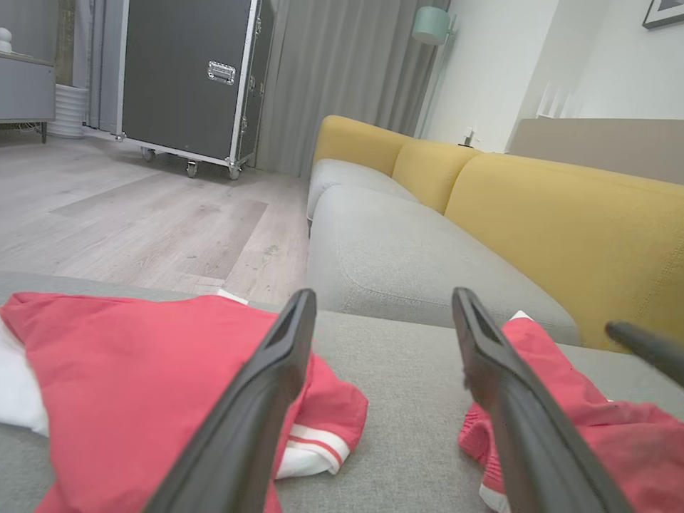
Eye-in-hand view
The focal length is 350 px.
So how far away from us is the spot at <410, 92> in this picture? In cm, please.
339
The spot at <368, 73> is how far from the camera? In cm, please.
331
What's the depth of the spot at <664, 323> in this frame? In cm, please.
63
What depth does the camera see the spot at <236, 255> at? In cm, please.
144
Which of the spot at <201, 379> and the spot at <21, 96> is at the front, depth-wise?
spot at <201, 379>
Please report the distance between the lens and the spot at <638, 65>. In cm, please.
135
